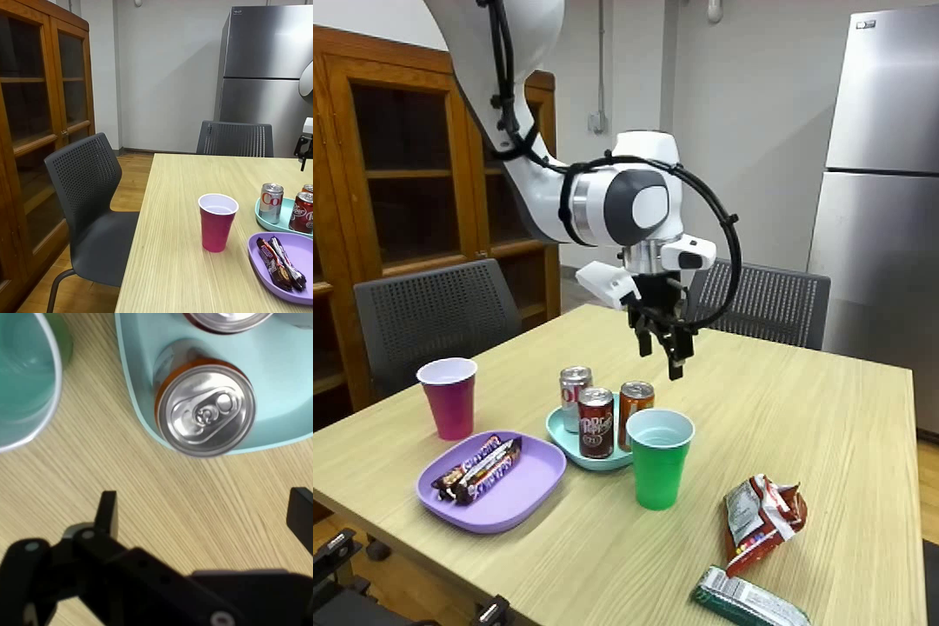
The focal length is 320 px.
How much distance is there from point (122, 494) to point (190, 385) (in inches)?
7.00

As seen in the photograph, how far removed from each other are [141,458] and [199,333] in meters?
0.120

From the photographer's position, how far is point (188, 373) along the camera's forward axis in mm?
165

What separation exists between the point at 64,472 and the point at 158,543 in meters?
0.130

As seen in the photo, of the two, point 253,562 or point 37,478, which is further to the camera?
point 253,562

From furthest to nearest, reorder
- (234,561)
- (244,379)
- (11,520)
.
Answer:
1. (234,561)
2. (11,520)
3. (244,379)

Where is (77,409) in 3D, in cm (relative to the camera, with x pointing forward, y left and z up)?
(27.9, 7.0, 5.4)

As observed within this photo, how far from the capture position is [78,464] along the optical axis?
30.5 centimetres

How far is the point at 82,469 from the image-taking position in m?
0.307

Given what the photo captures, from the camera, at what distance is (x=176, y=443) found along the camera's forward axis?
7.23 inches

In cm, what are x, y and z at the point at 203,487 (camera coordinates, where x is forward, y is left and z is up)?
(32.4, -4.8, -1.8)

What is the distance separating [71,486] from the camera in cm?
31.5

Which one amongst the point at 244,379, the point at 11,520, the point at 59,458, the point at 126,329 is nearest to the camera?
the point at 244,379

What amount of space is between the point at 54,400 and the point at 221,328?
0.089 m

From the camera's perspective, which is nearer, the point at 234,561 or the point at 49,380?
the point at 49,380

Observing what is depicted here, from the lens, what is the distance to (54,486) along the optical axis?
314mm

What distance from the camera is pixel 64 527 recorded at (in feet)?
1.109

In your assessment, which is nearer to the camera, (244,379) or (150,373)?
(244,379)

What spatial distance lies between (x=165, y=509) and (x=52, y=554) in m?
0.231

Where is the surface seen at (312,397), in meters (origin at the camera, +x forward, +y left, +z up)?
(0.282, -0.135, 0.063)

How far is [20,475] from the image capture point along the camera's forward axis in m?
0.306

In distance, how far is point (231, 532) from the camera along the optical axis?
0.353 m

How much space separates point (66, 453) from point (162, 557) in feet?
0.532
